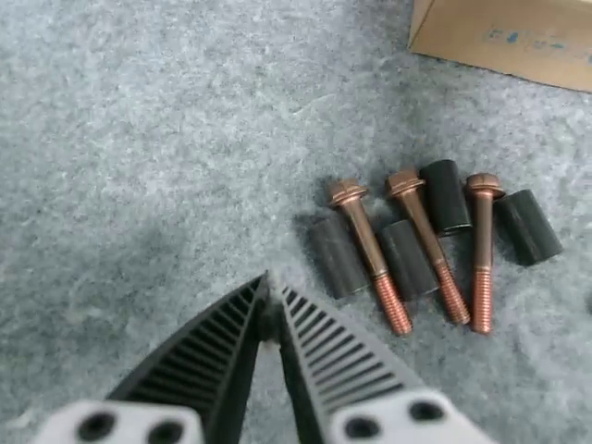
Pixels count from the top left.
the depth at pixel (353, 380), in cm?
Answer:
8.6 cm
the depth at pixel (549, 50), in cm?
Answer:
20.7 cm
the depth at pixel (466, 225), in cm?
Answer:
18.7 cm
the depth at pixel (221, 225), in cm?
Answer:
19.1 cm
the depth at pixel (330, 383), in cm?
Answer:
8.6 cm
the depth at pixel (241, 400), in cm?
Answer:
10.1 cm
